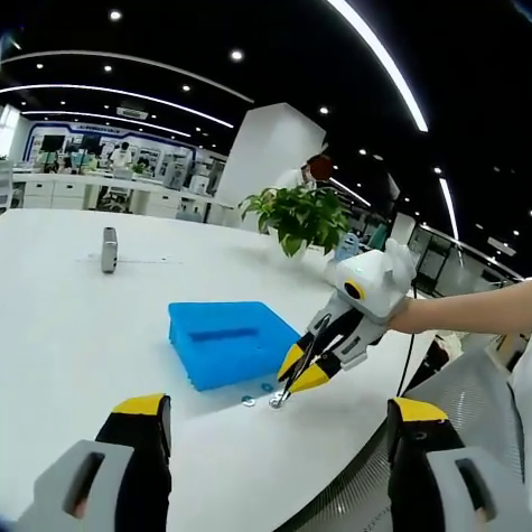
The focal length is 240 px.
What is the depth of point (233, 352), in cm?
33.1
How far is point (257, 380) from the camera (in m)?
0.297
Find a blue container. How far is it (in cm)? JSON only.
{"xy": [227, 342], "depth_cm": 34.6}
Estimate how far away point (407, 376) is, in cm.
41.9
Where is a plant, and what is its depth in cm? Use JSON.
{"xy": [307, 215], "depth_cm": 73.2}
